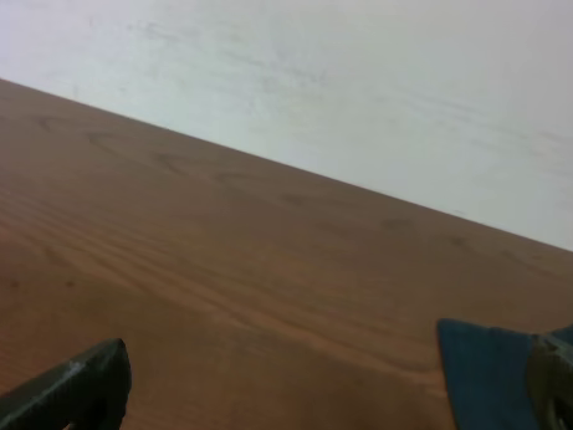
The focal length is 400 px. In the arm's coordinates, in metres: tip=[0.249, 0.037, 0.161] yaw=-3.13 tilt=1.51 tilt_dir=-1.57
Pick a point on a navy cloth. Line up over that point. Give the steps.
Navy cloth: pixel (491, 372)
Where the gripper would land: below the image
Error right in the image ≈ 0.179 m
Error up in the image ≈ 0.181 m
Image right, in the arm's axes = (cos(yaw), sin(yaw)) = (cos(-3.13), sin(-3.13)) = (-1.000, -0.012)
Image up, in the arm's axes = (-sin(yaw), cos(yaw)) = (0.012, -1.000)
Move = error right · image right + error up · image up = 0.179 · (-1.000, -0.012) + 0.181 · (0.012, -1.000) = (-0.177, -0.183) m
New position = tip + move = (0.249, 0.037) + (-0.177, -0.183) = (0.072, -0.146) m
Distance to move = √((-0.177)² + (-0.183)²) = 0.255 m
Lined up before the move (within 0.02 m)? 0.255 ≥ 0.02, so no
